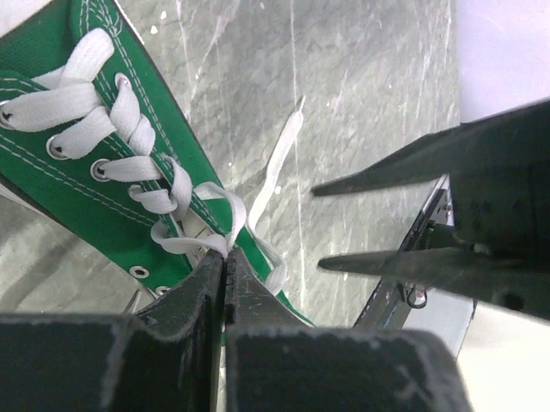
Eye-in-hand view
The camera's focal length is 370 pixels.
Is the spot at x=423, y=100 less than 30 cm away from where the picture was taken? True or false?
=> false
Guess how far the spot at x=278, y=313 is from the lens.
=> 8 cm
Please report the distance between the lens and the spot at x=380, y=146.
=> 43 cm
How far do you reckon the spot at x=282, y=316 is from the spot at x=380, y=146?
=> 38 cm
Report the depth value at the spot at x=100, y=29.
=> 13 cm
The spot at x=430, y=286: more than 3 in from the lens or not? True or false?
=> true
